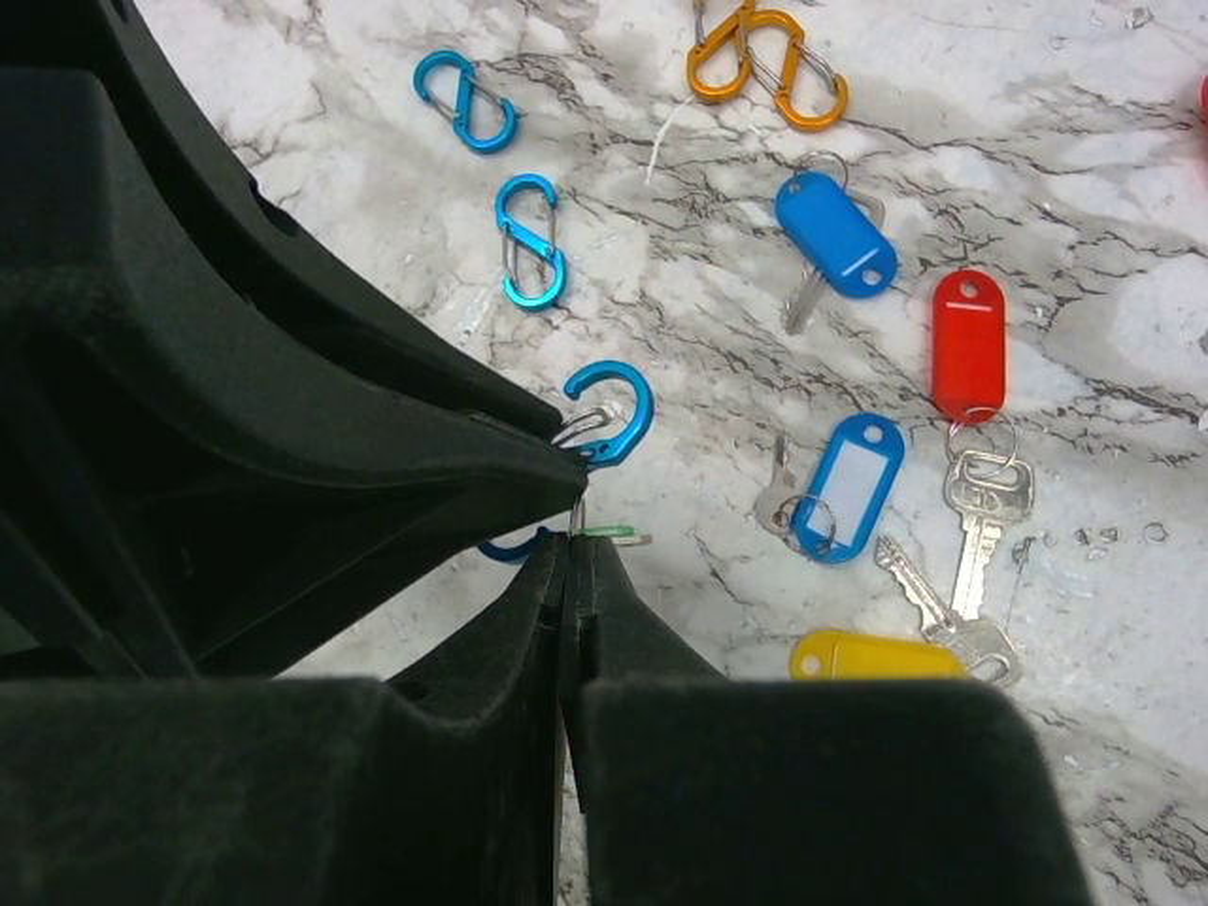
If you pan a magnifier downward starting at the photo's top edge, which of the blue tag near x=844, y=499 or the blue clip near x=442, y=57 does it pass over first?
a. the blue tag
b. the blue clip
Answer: b
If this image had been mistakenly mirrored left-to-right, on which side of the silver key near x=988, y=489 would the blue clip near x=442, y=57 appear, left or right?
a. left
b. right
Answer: b
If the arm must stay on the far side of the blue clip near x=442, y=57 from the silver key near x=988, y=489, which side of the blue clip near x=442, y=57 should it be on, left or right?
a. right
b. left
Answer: b
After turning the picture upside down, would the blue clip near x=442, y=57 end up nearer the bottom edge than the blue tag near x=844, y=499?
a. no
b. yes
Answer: b
